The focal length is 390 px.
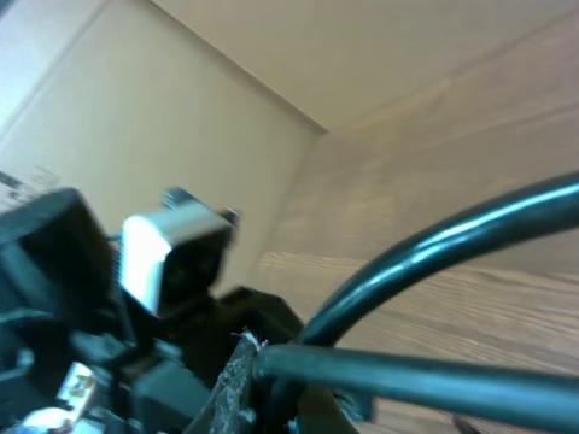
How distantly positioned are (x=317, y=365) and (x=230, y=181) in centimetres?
101.6

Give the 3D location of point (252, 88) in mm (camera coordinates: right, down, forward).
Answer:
(-103, -358, 1089)

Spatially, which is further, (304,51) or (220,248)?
(304,51)

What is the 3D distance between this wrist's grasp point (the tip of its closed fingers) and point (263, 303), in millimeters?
125

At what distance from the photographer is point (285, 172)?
1118 mm

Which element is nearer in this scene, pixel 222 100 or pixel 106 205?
pixel 106 205

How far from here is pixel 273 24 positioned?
814 mm

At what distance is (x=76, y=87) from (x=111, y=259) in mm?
884

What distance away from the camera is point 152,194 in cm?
98.5

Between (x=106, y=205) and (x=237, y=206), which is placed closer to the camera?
(x=106, y=205)

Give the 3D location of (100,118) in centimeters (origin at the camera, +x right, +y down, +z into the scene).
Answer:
(-46.6, -24.2, 95.2)

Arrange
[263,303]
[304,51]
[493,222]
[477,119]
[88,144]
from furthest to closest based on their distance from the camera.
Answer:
[88,144]
[304,51]
[477,119]
[263,303]
[493,222]

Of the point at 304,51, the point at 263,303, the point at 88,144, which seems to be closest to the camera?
the point at 263,303

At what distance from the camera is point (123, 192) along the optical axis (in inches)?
37.81

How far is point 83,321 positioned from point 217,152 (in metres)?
0.86

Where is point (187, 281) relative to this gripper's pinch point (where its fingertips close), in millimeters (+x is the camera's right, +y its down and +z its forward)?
(-46, -4, 89)

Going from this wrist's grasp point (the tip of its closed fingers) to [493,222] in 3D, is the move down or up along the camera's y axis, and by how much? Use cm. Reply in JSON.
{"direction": "up", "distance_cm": 3.4}

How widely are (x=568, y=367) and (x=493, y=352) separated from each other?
0.221 ft

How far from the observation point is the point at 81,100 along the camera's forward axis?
3.080 ft

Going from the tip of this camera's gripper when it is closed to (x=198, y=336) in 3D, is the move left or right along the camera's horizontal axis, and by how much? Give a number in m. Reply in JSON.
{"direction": "left", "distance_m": 0.042}

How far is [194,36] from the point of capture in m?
1.04

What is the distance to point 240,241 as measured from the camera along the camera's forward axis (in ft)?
3.46

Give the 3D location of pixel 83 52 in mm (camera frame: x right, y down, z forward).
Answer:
(-508, -406, 948)

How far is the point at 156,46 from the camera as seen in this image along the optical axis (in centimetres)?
100.4

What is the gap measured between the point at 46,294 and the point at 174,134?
0.86 meters

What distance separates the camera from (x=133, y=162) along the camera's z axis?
973 millimetres

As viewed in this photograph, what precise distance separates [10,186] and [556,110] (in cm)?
103.7
